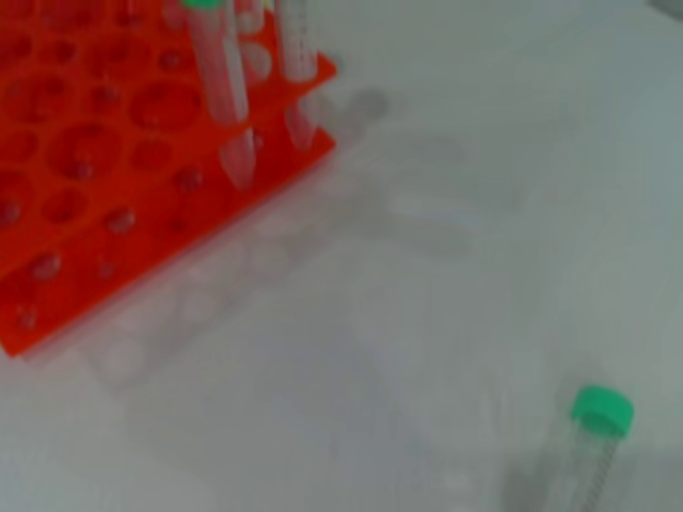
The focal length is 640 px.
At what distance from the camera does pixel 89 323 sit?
0.27 m

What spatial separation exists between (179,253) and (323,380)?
3.46 inches

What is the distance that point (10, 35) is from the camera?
0.955 ft

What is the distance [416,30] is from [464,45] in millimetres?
29

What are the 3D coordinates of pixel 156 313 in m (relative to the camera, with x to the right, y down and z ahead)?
(-0.081, 0.023, 0.275)

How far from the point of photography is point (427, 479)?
24.2cm

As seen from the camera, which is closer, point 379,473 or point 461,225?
point 379,473

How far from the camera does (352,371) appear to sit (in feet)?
0.86

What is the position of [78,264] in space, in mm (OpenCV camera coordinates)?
(-114, 3, 276)

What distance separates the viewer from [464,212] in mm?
308

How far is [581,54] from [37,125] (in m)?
0.28

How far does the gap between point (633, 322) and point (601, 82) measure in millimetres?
147

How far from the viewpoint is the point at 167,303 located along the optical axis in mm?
277

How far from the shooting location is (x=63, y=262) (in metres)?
0.28

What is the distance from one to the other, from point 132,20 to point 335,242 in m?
0.14

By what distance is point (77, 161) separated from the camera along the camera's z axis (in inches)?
10.25

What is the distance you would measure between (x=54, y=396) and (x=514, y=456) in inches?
7.05

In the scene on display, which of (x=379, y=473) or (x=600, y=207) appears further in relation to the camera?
(x=600, y=207)

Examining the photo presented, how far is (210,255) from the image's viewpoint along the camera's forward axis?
29.1cm

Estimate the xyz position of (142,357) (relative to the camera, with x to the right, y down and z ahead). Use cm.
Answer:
(-8.4, 4.1, 26.4)
